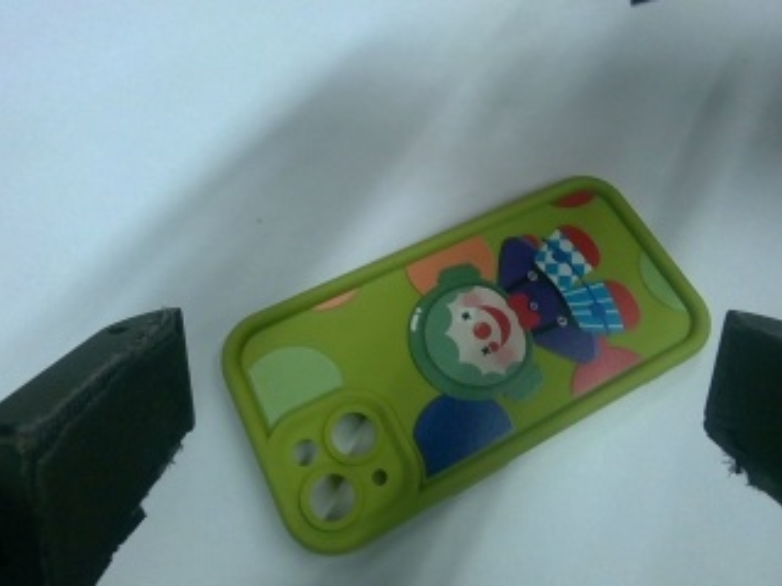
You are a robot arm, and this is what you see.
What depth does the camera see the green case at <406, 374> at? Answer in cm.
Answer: About 16.1 centimeters.
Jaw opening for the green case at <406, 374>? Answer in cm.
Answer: About 7.3 centimeters.
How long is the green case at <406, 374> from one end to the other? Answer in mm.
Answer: About 147 millimeters.
